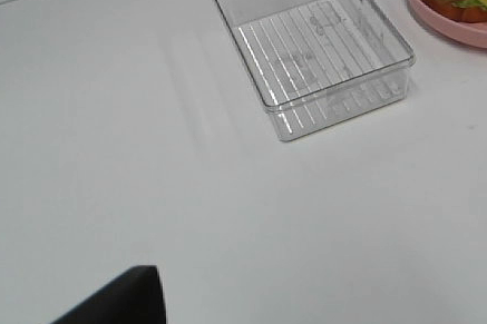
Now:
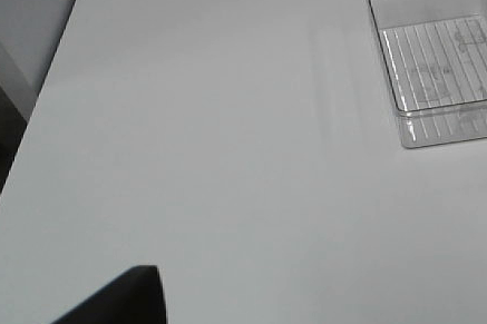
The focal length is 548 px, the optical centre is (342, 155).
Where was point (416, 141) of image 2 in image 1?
[292, 133]
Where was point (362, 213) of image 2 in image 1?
[253, 217]
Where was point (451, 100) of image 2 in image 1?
[319, 85]
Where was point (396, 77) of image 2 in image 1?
[260, 72]
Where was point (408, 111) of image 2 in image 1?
[279, 105]
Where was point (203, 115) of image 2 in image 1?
[60, 152]
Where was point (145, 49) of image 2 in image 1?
out of view
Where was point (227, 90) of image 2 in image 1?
[83, 120]
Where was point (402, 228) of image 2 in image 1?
[296, 222]
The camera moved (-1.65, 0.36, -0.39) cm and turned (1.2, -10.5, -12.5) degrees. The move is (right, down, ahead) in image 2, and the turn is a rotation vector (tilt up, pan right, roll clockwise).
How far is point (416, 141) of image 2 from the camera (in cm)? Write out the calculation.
Same point in image 1: (292, 133)
Lens distortion: small
Corrected for the turn = (292, 133) rotated by (-1.2, 10.5, 12.5) degrees = (397, 145)
Parallax in x = 397 − 416 = -19 px
Pixels from centre = 397 − 342 = 55 px
Depth = (focal length × move right − pixels from centre × move ahead) / parallax = (548 × (-1.65) − 55 × (-0.39)) / (-19) = (-904.2 − (-21.45)) / (-19) = -882.75 / (-19) = 46.5 cm
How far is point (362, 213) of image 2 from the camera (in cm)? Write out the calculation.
Same point in image 1: (253, 217)
Lens distortion: small
Corrected for the turn = (253, 217) rotated by (-1.2, 10.5, 12.5) degrees = (341, 218)
Parallax in x = 341 − 362 = -21 px
Pixels from centre = 341 − 342 = -1 px
Depth = (focal length × move right − pixels from centre × move ahead) / parallax = (548 × (-1.65) − (-1) × (-0.39)) / (-21) = (-904.2 − 0.39) / (-21) = -904.59 / (-21) = 43.1 cm
